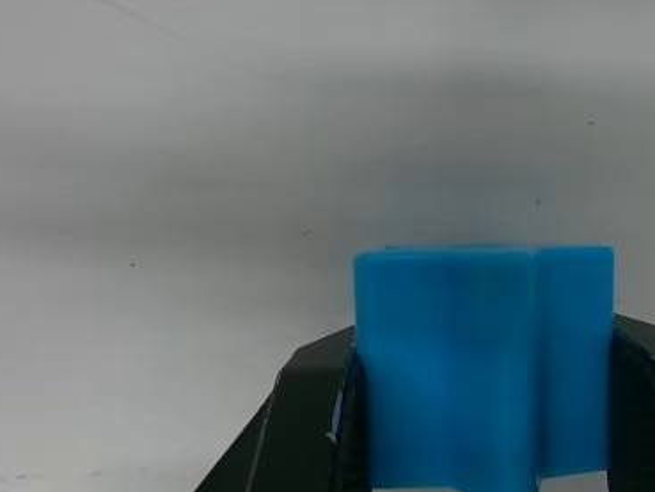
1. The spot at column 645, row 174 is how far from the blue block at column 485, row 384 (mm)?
It's about 44 millimeters.
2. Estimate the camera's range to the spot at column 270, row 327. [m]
0.102 meters or so.
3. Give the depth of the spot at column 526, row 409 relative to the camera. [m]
About 0.075 meters from the camera.
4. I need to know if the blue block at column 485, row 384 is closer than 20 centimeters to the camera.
Yes
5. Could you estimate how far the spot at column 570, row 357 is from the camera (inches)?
Roughly 3.1 inches.
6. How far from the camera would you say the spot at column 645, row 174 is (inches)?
Around 3.9 inches.
